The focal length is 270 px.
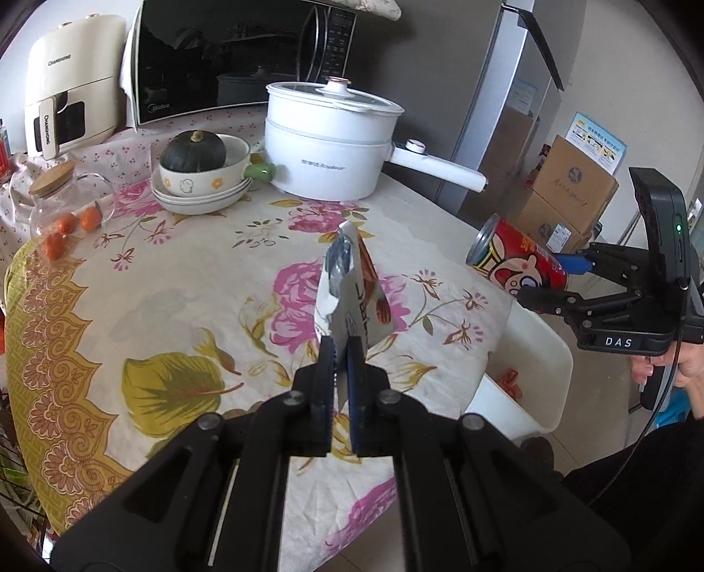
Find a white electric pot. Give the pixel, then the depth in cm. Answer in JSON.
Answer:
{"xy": [334, 141], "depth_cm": 35.2}

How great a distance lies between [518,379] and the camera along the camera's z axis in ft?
1.543

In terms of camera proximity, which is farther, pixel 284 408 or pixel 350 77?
pixel 350 77

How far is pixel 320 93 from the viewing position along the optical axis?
1.199ft

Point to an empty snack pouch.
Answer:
[352, 290]

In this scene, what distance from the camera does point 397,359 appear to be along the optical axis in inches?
10.40

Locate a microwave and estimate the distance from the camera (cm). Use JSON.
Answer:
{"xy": [237, 57], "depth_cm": 34.8}

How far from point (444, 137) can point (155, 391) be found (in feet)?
2.351

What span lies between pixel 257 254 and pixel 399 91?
23.45 inches

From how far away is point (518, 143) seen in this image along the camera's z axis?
0.635m

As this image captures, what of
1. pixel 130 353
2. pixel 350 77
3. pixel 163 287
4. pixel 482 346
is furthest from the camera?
pixel 350 77

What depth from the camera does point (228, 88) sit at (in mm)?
390

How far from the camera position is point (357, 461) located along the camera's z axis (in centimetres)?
18.7

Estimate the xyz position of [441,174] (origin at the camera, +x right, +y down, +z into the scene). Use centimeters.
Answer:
(18.8, -19.2, 45.4)

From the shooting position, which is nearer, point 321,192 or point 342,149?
point 342,149

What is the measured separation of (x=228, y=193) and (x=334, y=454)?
0.348 meters

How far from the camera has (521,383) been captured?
1.519ft

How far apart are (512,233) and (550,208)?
108.9 centimetres

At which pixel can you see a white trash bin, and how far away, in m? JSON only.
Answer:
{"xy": [528, 387], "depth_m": 0.448}

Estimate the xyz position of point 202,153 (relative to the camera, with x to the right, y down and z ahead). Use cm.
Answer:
(-19.3, -17.4, 31.8)

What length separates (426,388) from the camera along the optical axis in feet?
0.800

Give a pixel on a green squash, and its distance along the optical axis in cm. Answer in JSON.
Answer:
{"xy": [198, 163], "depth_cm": 31.6}

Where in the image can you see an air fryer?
(70,83)
